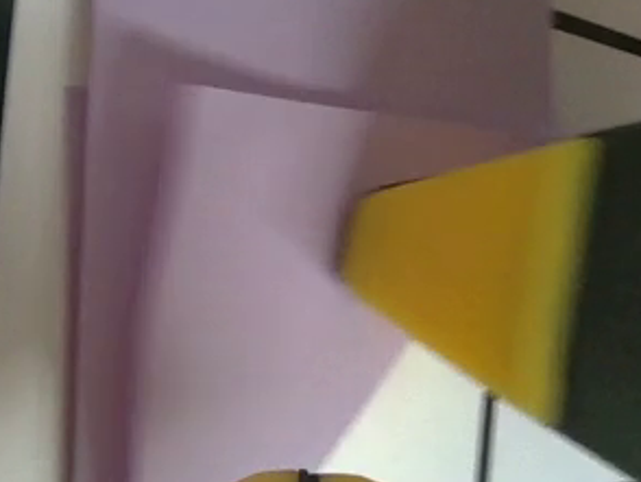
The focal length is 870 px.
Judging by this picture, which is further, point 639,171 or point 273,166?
point 273,166

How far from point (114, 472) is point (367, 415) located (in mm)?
47

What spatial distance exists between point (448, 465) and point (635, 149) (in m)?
0.081

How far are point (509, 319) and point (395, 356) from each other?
0.048 metres

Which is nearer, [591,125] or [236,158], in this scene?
[236,158]

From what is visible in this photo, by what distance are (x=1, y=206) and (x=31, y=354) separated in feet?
0.064

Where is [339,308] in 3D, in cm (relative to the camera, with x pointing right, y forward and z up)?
(0.3, 14.3, -1.1)

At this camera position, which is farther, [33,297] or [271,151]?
[271,151]

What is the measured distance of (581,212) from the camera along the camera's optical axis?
0.104 metres

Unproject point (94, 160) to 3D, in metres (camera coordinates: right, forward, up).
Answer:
(-0.030, 0.114, 0.011)

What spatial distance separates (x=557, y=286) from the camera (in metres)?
0.104

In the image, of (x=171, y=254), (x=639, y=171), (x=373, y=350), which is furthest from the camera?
(x=373, y=350)

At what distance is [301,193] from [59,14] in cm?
4.6

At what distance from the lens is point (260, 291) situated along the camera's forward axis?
0.436 ft

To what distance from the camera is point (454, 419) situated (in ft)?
0.535

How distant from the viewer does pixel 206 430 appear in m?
0.129

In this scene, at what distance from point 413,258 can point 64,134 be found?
0.050 m

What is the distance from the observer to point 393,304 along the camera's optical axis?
4.85 inches

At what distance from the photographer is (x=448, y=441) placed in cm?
16.2

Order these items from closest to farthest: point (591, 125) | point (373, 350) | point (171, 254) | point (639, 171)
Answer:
point (639, 171), point (171, 254), point (373, 350), point (591, 125)

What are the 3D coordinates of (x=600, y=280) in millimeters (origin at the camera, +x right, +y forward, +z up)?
(33, 102, -5)

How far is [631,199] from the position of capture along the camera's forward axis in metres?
0.102

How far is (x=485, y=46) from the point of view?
0.526 ft
